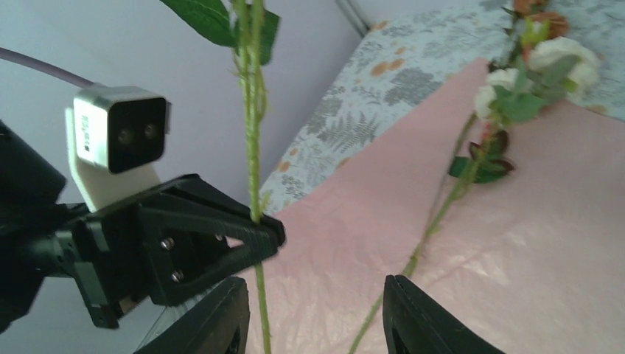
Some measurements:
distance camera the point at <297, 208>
About 0.594 m

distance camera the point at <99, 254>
About 0.169 m

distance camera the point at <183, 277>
About 0.188 m

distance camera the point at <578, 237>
About 0.297 m

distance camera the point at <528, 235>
About 0.324 m

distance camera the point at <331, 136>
About 0.643 m

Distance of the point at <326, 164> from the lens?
About 0.608 m

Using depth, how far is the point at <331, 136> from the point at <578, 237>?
About 0.433 m

